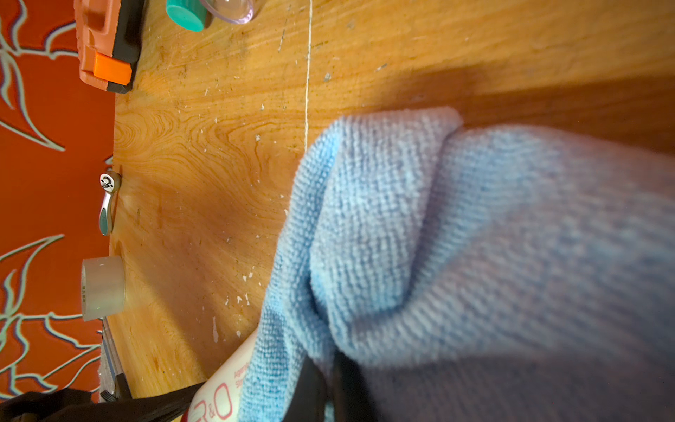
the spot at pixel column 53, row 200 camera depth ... 46.4 centimeters
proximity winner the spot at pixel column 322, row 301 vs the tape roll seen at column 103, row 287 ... the spot at pixel column 322, row 301
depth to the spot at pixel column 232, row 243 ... 17.8 centimeters
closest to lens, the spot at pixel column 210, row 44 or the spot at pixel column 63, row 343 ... the spot at pixel column 210, row 44
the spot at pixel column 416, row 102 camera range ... 9.2 centimeters
